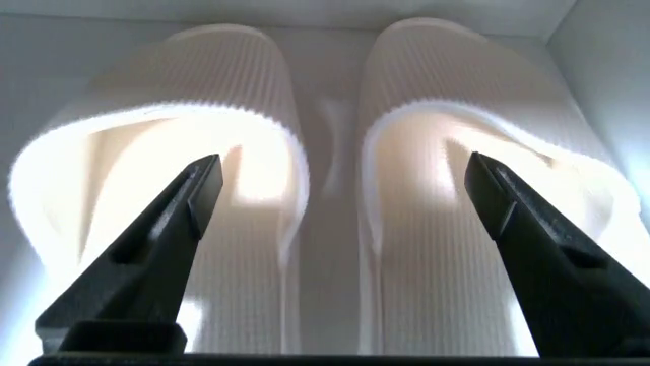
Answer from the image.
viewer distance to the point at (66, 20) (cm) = 21.1
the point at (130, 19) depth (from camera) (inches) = 8.4
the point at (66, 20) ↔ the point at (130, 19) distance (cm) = 4.0
